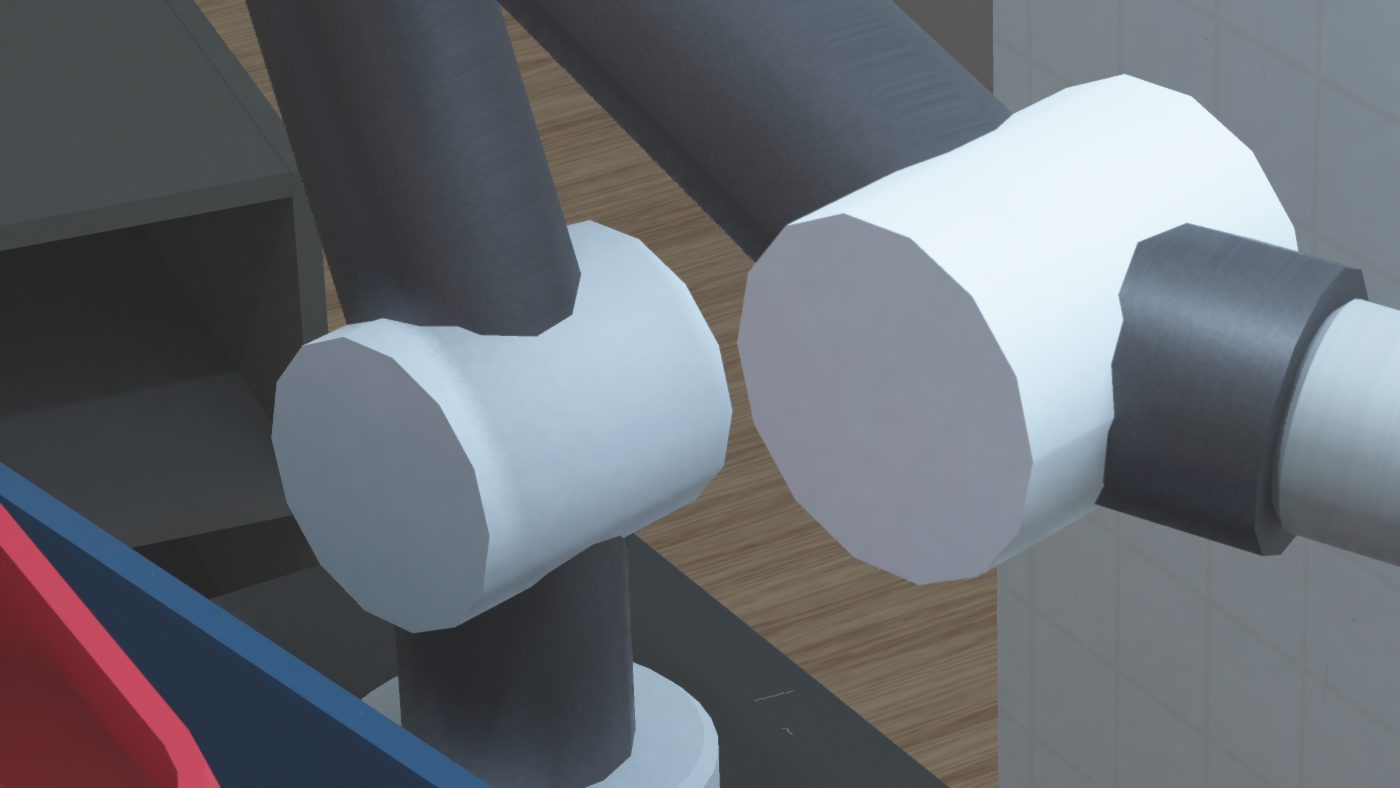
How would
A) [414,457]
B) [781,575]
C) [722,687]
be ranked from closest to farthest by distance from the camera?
[414,457], [722,687], [781,575]

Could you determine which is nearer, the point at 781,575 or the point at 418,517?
the point at 418,517

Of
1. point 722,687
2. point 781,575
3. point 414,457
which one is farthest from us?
point 781,575

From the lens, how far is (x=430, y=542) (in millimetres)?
1480

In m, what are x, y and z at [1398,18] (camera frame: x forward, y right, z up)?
(1.600, 0.207, 0.111)

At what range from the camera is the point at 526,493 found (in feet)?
4.814

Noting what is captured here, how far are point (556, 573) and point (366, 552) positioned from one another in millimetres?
53

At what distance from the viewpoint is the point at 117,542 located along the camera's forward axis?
140.0 centimetres

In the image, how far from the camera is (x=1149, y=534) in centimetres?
180.5

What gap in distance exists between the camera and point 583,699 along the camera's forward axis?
60.17 inches

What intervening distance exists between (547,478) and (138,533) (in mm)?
743

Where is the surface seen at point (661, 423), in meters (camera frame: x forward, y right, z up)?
(1.500, -0.011, -0.008)

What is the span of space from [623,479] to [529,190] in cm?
8.4

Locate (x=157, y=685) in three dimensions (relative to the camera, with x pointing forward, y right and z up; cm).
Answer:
(138.8, -14.0, -7.5)

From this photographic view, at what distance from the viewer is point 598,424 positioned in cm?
148.4

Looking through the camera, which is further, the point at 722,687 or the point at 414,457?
the point at 722,687

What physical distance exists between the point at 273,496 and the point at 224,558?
0.203m

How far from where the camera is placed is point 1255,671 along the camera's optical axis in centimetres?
177.0

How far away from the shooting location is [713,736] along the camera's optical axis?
5.148 ft

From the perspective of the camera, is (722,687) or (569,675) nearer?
(569,675)

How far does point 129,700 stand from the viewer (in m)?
1.177

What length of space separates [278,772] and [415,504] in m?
0.145
